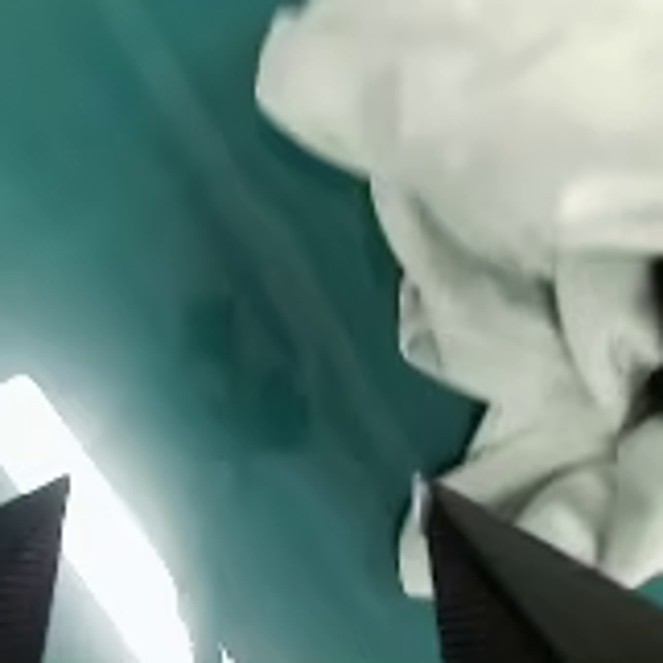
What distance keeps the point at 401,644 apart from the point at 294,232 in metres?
0.17

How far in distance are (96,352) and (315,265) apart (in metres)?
0.09

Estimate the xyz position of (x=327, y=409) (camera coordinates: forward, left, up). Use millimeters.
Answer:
(386, 2, -30)

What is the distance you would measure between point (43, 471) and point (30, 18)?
18.1 cm

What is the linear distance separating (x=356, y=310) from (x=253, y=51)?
0.366ft

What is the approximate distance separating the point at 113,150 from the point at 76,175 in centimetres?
1.8

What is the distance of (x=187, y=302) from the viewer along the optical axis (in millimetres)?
384

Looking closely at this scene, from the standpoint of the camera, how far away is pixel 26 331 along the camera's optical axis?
378mm

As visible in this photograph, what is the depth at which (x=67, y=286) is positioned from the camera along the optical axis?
1.250 feet

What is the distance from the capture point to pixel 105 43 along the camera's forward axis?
392 mm

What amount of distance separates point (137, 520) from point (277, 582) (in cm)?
5.9

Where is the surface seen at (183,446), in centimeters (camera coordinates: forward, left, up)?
(38.1, 5.7, -4.5)

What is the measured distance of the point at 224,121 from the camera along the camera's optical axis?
1.290 feet

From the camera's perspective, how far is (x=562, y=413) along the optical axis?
373 mm

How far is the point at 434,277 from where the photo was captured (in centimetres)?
37.5

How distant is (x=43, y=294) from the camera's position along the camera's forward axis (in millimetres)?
380

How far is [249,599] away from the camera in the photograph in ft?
1.25

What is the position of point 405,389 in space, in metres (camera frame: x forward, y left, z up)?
(0.389, -0.029, -0.023)
